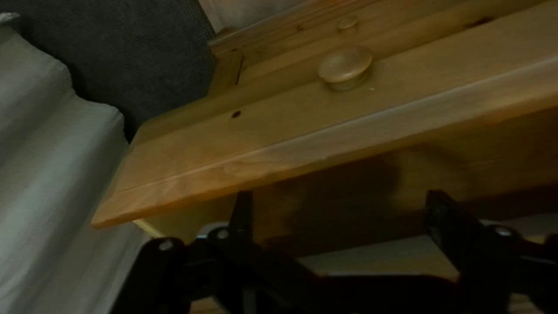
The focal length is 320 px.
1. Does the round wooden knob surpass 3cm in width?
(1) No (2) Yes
(2) Yes
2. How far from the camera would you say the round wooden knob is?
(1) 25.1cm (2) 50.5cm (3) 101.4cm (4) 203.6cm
(1) 25.1cm
